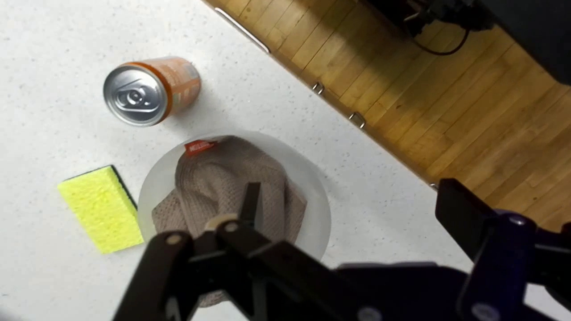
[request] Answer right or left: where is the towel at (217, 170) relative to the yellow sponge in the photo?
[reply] Right.
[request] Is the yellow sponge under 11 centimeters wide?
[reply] Yes.
